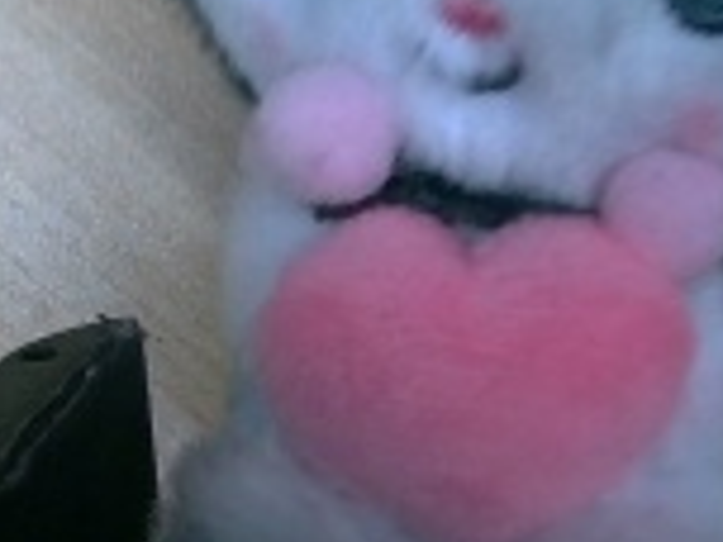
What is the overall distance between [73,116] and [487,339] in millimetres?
70

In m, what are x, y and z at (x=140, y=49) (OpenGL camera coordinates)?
(-0.025, 0.025, -0.122)

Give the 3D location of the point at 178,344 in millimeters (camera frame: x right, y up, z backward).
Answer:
(-21, -9, -125)

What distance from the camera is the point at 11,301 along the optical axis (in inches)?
4.96

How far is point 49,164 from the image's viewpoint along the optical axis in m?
0.124

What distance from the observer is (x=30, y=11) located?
12.3cm

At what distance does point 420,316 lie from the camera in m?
0.074

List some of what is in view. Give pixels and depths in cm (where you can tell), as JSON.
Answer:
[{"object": "big pink heart", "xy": [478, 363], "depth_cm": 7.4}, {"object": "plush toy", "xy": [501, 225]}]

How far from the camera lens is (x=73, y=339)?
0.303 feet

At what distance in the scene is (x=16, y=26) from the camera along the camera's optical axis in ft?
0.404

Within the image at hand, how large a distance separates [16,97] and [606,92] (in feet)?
0.247

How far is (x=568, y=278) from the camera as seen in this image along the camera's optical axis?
67 mm

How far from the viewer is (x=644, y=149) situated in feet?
0.228
